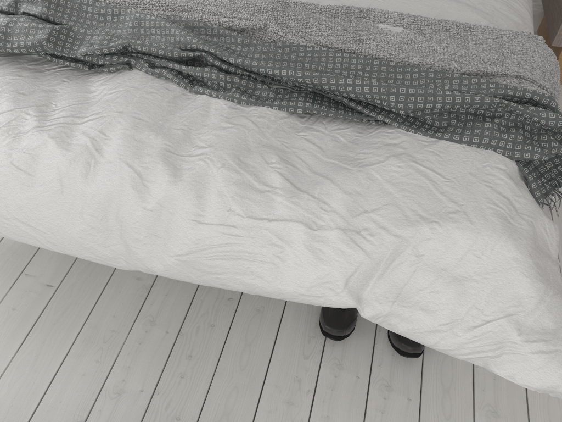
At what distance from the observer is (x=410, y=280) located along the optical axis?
1107 millimetres

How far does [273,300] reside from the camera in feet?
5.06

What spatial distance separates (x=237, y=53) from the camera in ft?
4.79

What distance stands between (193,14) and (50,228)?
2.61 feet

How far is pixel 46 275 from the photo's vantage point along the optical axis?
159cm

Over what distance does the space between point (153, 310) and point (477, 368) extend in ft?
3.21

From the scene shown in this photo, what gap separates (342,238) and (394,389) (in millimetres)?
541

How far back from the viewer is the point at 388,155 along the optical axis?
1202 mm

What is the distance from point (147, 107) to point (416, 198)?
74 cm

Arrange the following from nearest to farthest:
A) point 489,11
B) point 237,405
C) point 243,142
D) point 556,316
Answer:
point 556,316 → point 243,142 → point 237,405 → point 489,11

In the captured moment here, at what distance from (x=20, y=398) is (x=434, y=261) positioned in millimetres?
1153

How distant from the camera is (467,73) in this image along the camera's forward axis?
1.38 meters

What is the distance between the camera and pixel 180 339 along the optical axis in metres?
1.45

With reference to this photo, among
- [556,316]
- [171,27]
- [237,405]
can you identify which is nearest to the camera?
[556,316]

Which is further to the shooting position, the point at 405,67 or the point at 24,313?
the point at 24,313

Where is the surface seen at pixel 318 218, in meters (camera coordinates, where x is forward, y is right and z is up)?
(1.13, 0.09, -0.02)

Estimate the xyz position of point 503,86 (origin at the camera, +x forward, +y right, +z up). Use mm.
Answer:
(1250, 570, 319)

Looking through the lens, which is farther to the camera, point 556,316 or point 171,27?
point 171,27

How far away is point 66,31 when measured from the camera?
1.46 metres

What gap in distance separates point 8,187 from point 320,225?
792mm

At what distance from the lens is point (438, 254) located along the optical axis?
109 cm

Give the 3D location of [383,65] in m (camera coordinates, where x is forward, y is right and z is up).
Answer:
(1.39, 0.29, 0.41)

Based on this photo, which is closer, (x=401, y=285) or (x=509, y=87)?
(x=401, y=285)
